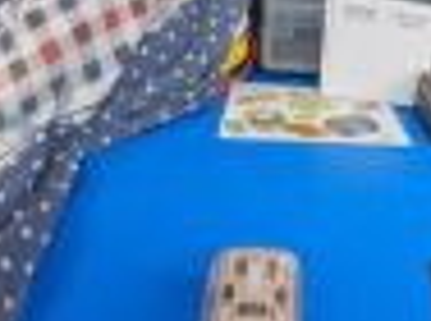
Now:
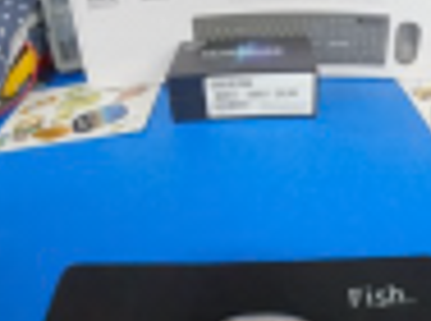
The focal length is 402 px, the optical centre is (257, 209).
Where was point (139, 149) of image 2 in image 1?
[414, 162]
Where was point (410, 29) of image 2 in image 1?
out of view
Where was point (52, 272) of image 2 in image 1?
[415, 265]
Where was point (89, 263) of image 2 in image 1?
out of view
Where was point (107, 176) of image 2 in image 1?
[405, 182]
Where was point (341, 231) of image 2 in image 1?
out of view
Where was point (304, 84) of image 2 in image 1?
out of view
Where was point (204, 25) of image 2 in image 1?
out of view
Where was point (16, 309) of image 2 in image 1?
[396, 300]
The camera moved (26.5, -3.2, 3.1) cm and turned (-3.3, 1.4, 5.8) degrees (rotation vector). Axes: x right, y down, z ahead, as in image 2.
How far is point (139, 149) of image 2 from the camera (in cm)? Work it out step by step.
Match in image 1: (414, 162)
Lens distortion: too large to triangulate
Depth: about 37.1 cm
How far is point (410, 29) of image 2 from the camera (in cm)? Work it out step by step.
Match in image 1: out of view, so can't triangulate
Depth: about 41.2 cm
